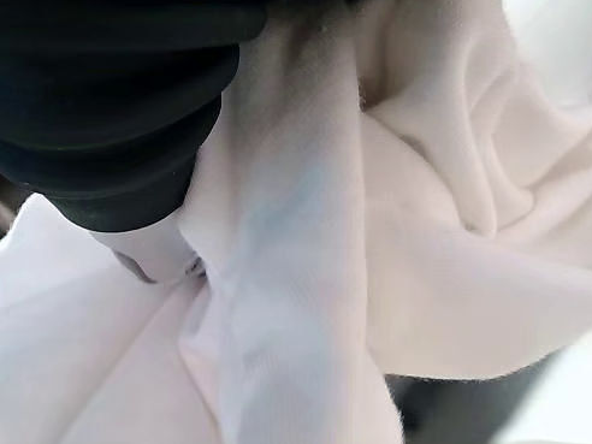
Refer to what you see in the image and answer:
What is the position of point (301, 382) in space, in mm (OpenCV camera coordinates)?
(1, 29, 67)

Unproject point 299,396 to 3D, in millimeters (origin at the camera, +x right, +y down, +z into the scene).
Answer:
(0, 31, 67)

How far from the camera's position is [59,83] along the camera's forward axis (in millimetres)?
53

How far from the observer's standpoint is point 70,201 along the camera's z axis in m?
0.071

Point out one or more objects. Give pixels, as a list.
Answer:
- cloth (474, 224)

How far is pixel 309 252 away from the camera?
0.069 m

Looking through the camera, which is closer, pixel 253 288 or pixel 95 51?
pixel 95 51

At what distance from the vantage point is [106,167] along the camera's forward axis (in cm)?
6.7

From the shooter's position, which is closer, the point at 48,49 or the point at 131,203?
the point at 48,49

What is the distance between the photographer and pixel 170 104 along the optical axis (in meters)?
0.061

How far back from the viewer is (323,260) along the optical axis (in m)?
0.069

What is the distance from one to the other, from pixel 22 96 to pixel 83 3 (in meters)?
0.018

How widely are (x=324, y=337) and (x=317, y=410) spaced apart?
0.013m

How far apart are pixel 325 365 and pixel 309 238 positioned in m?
0.023

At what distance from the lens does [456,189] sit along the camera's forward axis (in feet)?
0.235

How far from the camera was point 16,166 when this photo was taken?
0.214ft

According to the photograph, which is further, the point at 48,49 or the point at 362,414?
the point at 362,414
